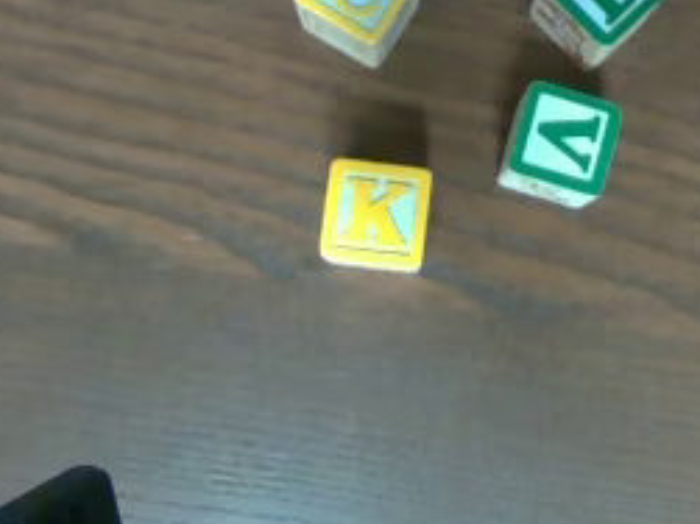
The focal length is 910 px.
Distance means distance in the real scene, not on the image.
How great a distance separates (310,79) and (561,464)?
0.151m

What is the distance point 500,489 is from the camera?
0.295 m

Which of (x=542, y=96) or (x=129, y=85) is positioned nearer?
(x=542, y=96)

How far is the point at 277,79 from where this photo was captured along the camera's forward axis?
0.306 meters

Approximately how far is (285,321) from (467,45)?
0.359 feet

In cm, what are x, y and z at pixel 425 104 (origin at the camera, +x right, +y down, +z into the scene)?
(2.6, -5.3, 30.3)

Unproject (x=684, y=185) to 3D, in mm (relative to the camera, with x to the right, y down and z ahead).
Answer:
(115, -26, 296)

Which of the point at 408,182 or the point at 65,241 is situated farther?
the point at 65,241

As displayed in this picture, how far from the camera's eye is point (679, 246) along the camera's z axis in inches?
11.61

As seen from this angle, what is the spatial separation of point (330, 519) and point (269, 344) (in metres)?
0.059

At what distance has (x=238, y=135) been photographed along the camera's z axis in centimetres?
30.6

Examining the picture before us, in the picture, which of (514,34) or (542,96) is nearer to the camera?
(542,96)

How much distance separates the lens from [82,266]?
0.306 meters

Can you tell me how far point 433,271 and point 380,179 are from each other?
43mm

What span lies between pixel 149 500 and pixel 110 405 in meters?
0.032

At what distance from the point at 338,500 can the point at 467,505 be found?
0.134 ft

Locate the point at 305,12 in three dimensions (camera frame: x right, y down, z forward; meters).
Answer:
(-0.013, -0.078, 0.285)

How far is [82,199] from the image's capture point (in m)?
0.307

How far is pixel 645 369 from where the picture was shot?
294 millimetres

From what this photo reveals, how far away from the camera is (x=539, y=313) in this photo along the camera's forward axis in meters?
0.297

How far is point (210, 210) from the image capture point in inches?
12.00
